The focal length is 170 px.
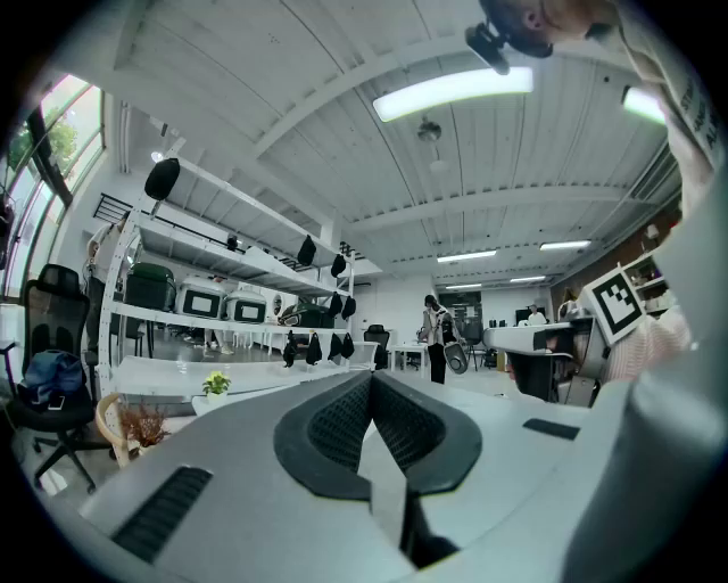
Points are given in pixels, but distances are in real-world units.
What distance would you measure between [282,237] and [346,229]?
167.6 centimetres

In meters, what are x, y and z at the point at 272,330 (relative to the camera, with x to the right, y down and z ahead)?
(-0.666, 0.297, 1.107)

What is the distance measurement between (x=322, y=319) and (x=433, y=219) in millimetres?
2488

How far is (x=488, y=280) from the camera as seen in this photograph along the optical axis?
4778 mm

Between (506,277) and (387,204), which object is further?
(506,277)

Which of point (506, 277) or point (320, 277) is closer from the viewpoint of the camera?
point (320, 277)

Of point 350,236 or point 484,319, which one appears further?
point 484,319

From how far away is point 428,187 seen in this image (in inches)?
82.64

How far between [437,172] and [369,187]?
996mm

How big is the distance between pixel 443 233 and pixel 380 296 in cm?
264.8

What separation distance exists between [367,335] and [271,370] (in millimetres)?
2146

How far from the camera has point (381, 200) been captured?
246.3cm

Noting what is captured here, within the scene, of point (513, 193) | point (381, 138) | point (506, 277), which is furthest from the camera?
point (506, 277)

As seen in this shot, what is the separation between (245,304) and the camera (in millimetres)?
1084

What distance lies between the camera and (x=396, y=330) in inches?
190.34

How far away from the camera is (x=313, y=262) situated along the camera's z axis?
216.2 centimetres

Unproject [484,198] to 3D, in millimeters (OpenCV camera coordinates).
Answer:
(1655, -1275, 1983)

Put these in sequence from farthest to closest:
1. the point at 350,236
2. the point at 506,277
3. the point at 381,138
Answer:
the point at 506,277 → the point at 350,236 → the point at 381,138

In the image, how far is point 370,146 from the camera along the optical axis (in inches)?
61.72

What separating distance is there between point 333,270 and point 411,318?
3650 mm

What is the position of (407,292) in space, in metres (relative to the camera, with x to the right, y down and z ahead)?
(1.240, 0.096, 5.084)

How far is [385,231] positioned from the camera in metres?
3.274

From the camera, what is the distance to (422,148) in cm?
152.8
